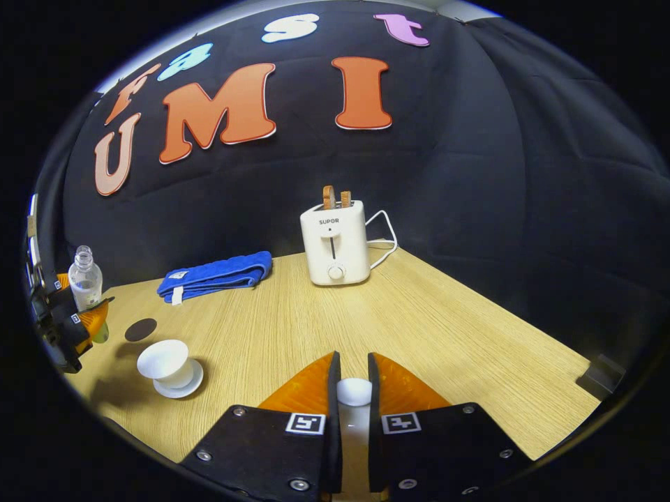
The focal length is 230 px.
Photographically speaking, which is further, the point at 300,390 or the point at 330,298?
the point at 330,298

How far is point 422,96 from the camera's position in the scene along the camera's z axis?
557 millimetres

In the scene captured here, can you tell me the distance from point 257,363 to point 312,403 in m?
0.215

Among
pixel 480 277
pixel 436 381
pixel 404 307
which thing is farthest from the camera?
pixel 480 277

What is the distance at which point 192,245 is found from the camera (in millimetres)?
632

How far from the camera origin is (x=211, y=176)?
1.851 ft

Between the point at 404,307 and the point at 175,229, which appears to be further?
the point at 175,229

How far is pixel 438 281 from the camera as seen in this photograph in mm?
421

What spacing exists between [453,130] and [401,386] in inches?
32.87

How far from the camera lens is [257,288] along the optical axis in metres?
0.509

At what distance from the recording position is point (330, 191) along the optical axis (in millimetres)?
532

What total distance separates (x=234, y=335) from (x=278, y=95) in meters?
0.702

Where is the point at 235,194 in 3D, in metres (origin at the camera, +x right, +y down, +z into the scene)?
(-0.299, -0.193, 0.606)

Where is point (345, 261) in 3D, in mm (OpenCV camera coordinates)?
(20, 23, 451)

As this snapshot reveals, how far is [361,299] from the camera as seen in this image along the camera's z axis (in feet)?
1.323

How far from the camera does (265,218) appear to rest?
0.660m

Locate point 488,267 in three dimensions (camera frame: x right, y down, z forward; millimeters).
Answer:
(546, 64, 667)

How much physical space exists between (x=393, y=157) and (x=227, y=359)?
738mm

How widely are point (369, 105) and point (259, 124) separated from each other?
1.111 feet

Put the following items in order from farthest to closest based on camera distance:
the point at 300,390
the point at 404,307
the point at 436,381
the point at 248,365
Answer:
1. the point at 404,307
2. the point at 248,365
3. the point at 436,381
4. the point at 300,390

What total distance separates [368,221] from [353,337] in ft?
1.699

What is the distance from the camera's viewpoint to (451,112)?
0.577m

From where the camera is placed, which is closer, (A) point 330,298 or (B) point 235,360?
(B) point 235,360
